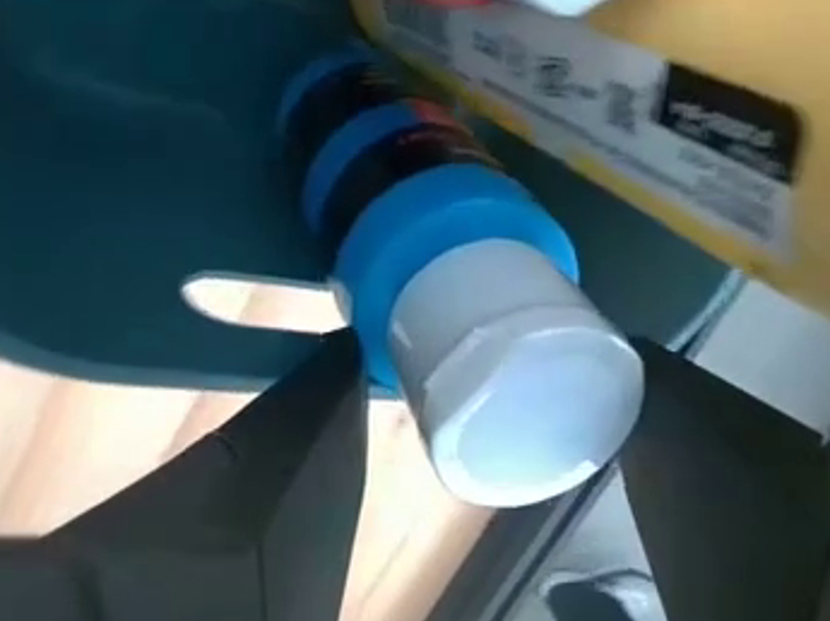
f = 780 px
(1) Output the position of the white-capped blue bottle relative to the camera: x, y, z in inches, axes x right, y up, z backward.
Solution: (0.3, -0.2, -3.3)
